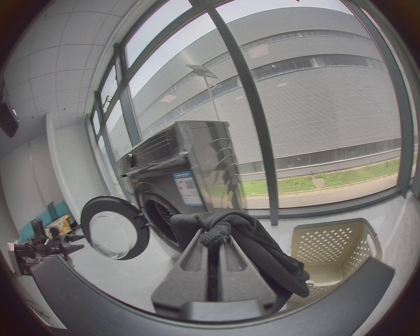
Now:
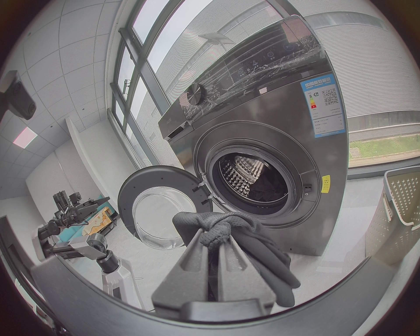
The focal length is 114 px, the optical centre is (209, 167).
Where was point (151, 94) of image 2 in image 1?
[124, 119]
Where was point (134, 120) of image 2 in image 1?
[107, 134]
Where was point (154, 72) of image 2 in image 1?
[131, 97]
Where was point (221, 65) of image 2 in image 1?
[141, 149]
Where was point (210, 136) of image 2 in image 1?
[140, 186]
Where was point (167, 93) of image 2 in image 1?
[139, 119]
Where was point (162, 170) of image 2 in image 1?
[112, 200]
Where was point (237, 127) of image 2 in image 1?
[151, 186]
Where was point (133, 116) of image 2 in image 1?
[107, 130]
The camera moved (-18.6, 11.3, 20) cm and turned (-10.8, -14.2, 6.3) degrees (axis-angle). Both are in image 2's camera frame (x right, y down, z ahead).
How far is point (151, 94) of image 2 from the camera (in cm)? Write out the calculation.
In image 1: (124, 119)
Lens distortion: too large to triangulate
Estimated depth ≈ 117.0 cm
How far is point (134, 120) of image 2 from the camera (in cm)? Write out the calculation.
In image 1: (107, 134)
Lens distortion: too large to triangulate
Estimated depth ≈ 218.6 cm
